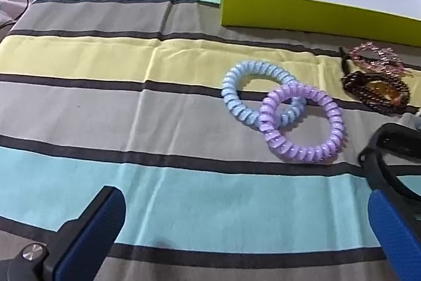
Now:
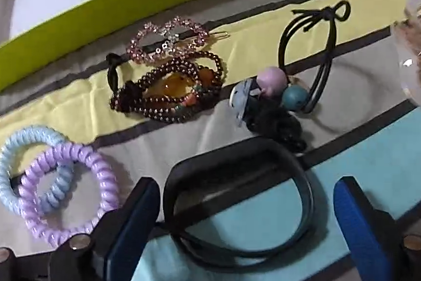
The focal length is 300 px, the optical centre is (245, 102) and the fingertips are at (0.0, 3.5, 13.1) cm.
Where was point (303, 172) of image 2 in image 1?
out of view
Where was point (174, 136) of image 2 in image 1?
[377, 120]
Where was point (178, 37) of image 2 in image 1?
[386, 62]
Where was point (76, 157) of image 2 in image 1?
[317, 100]
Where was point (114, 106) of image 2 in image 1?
[346, 84]
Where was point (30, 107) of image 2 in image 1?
[261, 50]
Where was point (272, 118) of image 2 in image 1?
out of view
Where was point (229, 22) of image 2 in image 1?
[412, 68]
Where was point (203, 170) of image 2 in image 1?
[404, 136]
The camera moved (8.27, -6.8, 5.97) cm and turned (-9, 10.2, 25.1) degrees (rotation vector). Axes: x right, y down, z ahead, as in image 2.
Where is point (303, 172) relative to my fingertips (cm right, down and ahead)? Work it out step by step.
Same point in image 1: out of view, so can't triangulate
Depth: about 13.0 cm
Right of the camera = (x - centre x) * depth / focal length = (303 - 245) * 13.0 / 300 = 2.5 cm
Down from the camera = (y - centre y) * depth / focal length = (172 - 102) * 13.0 / 300 = 3.0 cm
Offset = (right, down, depth) - fingertips = (2.5, 3.0, 13.0) - (0.0, 3.5, 13.1) = (2.5, -0.5, -0.1) cm
Between the fingers? maybe
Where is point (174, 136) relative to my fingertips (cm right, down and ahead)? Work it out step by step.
Same point in image 1: (377, 120)
Lens distortion: too large to triangulate
Depth: about 14.6 cm
Right of the camera = (x - centre x) * depth / focal length = (174 - 245) * 14.6 / 300 = -3.5 cm
Down from the camera = (y - centre y) * depth / focal length = (136 - 102) * 14.6 / 300 = 1.7 cm
Offset = (right, down, depth) - fingertips = (-3.5, 1.7, 14.6) - (0.0, 3.5, 13.1) = (-3.5, -1.8, 1.5) cm
Between the fingers? no
